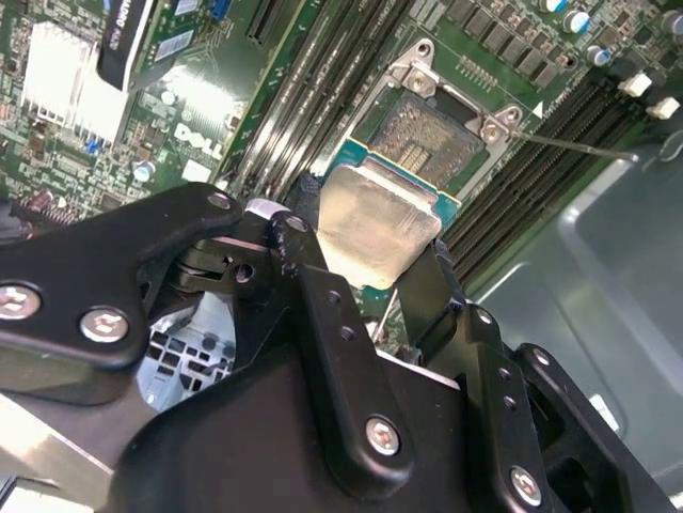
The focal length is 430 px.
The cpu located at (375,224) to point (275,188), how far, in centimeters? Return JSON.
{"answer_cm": 10.2}
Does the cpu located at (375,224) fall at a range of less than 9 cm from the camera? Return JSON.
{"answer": false}
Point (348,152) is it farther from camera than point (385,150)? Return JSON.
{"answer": false}
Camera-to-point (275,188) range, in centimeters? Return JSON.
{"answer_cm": 23.1}
